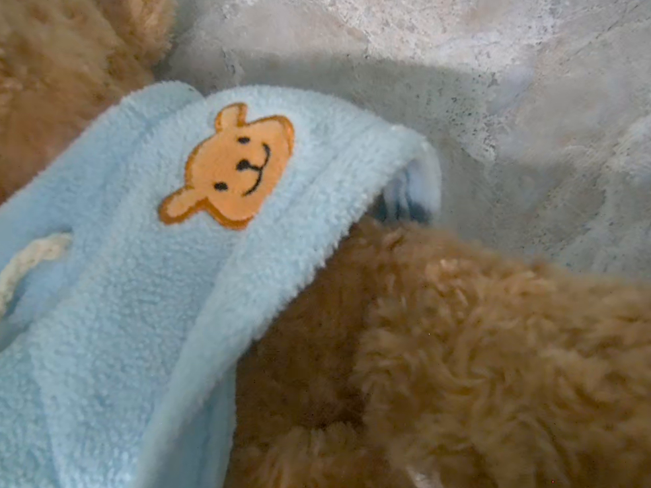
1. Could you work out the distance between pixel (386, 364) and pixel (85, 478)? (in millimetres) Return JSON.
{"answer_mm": 68}
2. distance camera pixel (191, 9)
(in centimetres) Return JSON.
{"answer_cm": 22.1}
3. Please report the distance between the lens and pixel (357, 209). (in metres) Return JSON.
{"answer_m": 0.099}
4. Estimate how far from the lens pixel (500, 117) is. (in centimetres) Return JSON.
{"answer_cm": 17.8}
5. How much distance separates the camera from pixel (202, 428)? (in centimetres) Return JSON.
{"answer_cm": 8.8}
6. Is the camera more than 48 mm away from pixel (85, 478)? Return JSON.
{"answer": true}
